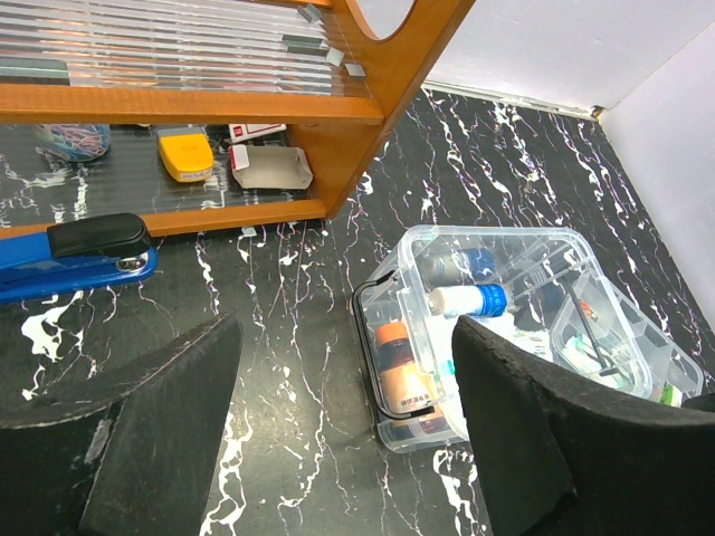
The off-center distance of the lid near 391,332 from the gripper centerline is 3.9 cm right.
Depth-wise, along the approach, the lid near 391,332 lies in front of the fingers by 13.1 cm.
